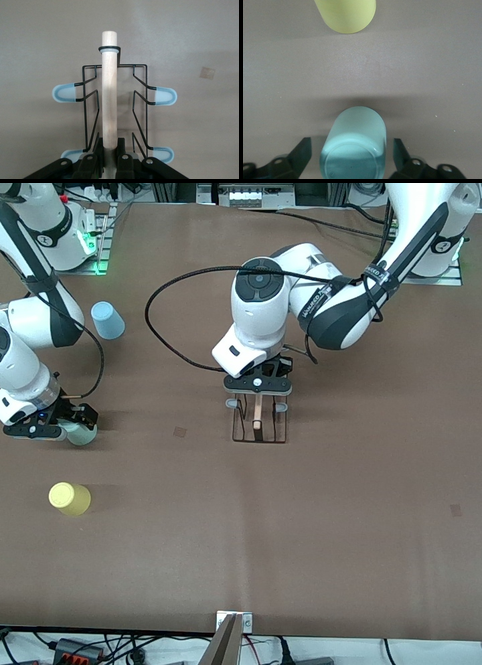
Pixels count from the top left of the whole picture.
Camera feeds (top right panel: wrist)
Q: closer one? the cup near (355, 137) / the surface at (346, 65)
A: The cup near (355, 137)
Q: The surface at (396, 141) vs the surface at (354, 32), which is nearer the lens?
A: The surface at (396, 141)
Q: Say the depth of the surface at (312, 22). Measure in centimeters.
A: 19.6 cm
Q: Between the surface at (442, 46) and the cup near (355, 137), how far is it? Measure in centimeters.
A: 16.4 cm
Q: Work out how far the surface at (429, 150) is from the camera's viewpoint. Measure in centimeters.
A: 19.6 cm
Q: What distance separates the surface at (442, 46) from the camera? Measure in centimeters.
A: 19.0 cm
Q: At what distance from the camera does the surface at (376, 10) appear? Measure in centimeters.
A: 19.2 cm
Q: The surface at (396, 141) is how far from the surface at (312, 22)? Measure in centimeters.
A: 18.4 cm
